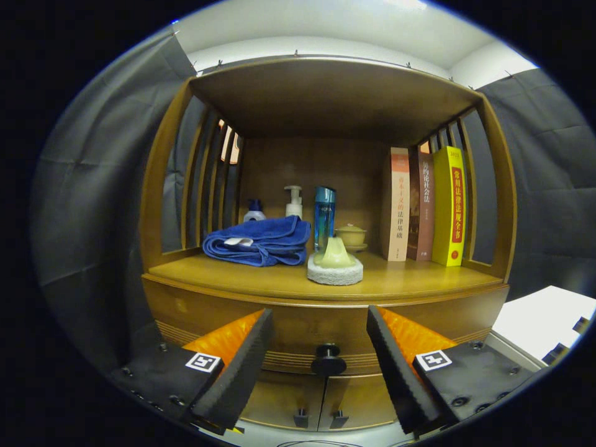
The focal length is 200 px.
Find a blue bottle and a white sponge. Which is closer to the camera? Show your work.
Blue bottle: at (326, 193), depth ≈ 51.4 cm
White sponge: at (334, 277), depth ≈ 25.2 cm
Compare the depths: 25.2 < 51.4
Closer to the camera: white sponge
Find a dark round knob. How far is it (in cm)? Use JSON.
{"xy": [328, 365], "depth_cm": 17.4}
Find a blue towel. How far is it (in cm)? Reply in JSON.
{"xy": [279, 234], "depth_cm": 35.9}
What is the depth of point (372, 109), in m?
0.375
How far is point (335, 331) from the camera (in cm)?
20.8
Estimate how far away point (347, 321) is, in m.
0.207
